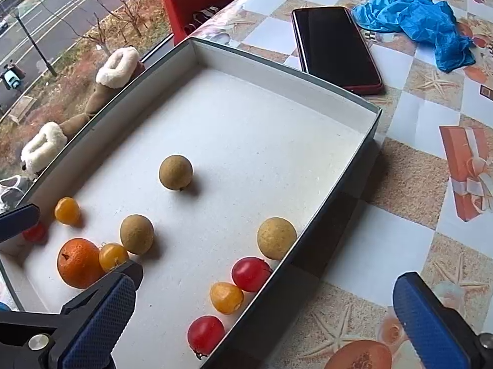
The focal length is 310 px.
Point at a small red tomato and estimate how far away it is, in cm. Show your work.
Position in the image: (249, 271)
Opposite edges: (236, 262), (264, 283)
Size in pixels = √((264 - 236)² + (283 - 262)²) = 35 px
Physical size ≈ 2.2 cm
Depth = focal length · physical size / size in pixels = 310 · 2.2 / 35 = 19.5 cm
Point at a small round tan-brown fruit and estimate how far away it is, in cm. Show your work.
Position in the image: (277, 235)
Opposite edges: (262, 253), (287, 221)
Size in pixels = √((287 - 262)² + (253 - 221)²) = 41 px
Physical size ≈ 2.5 cm
Depth = focal length · physical size / size in pixels = 310 · 2.5 / 41 = 18.9 cm
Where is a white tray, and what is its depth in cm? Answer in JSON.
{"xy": [269, 137], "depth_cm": 25.2}
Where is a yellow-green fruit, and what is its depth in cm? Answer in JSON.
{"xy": [135, 229], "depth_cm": 19.8}
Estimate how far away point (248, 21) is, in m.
0.349
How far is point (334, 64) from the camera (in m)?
0.283
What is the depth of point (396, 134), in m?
0.243
